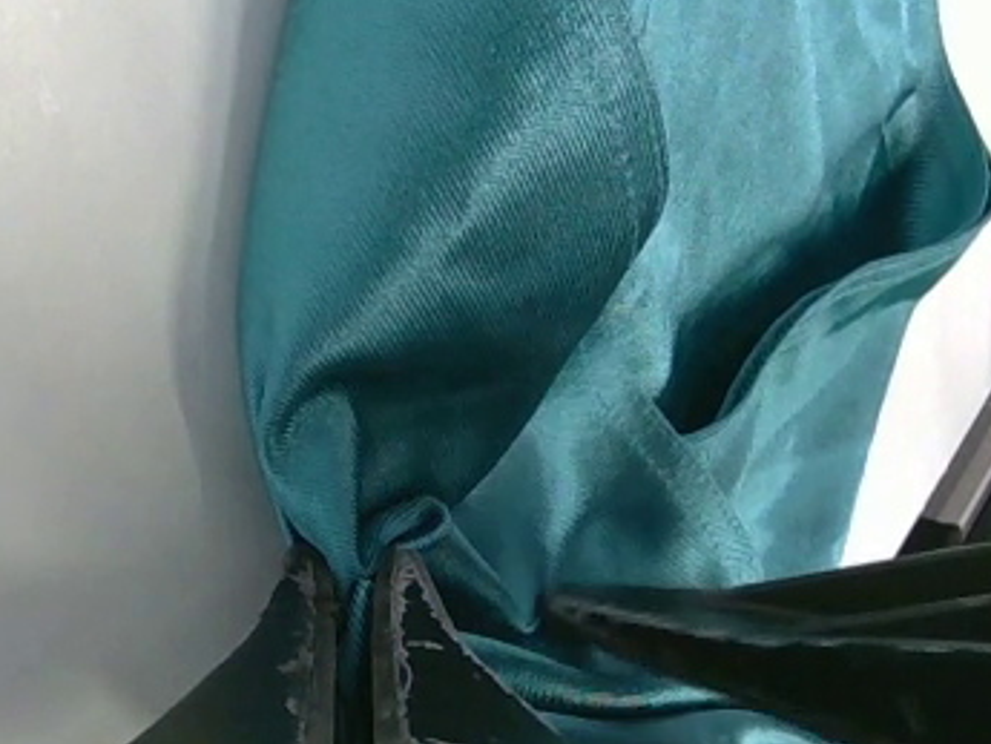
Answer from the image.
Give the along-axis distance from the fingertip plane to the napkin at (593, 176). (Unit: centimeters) 4.6 centimeters
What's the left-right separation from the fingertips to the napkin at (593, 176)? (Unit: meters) 0.033 meters to the right
